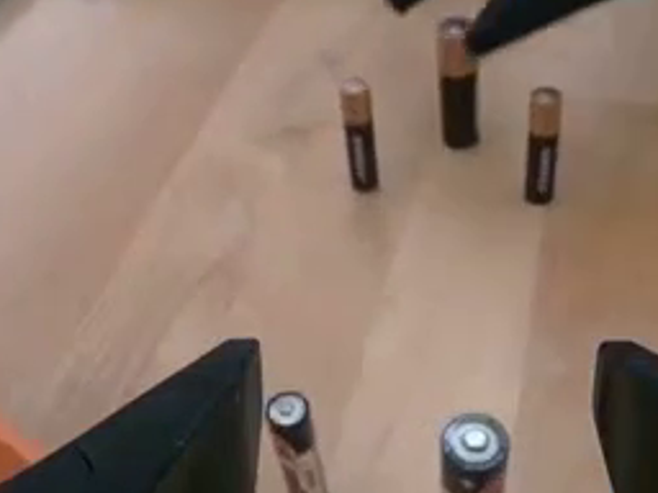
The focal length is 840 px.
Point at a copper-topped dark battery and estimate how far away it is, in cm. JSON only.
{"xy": [456, 65], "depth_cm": 29.0}
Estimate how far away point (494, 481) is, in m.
0.169
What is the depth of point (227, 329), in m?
0.260
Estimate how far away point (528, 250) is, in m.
0.272
